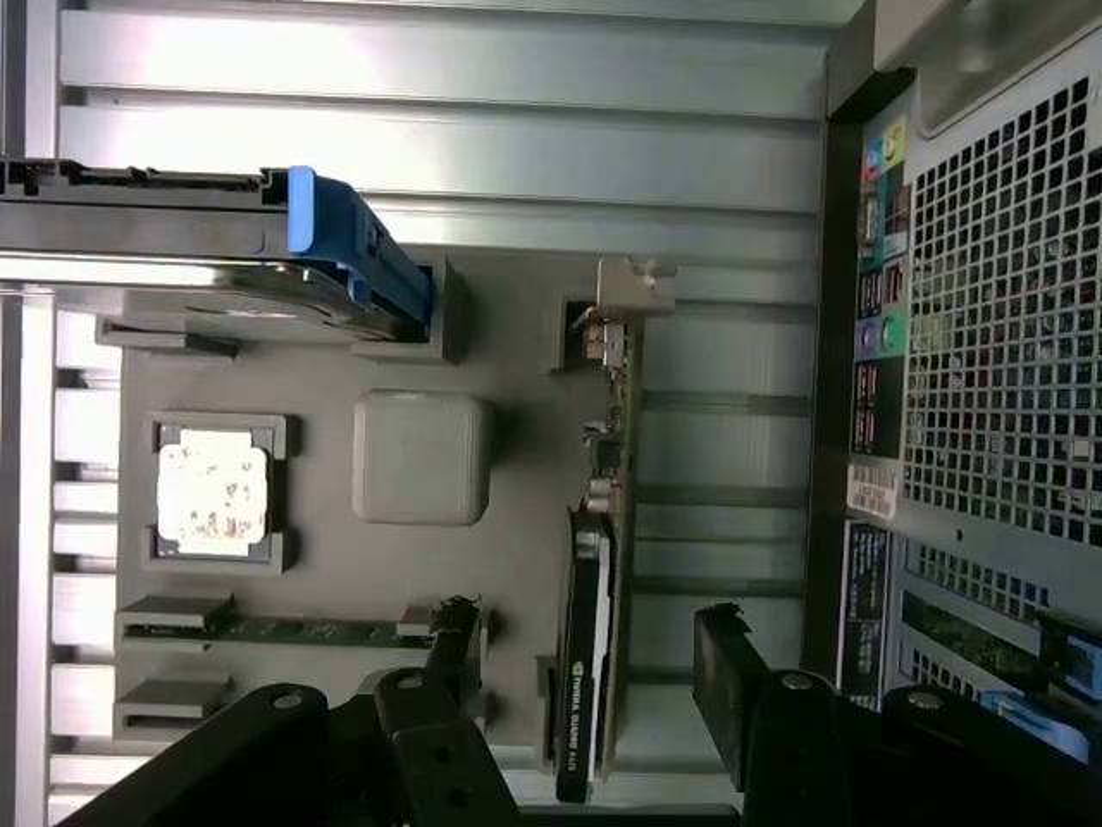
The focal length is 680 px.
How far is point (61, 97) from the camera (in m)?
0.285
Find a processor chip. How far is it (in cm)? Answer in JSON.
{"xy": [212, 474], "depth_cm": 26.7}
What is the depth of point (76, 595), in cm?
29.1
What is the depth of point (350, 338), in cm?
25.3
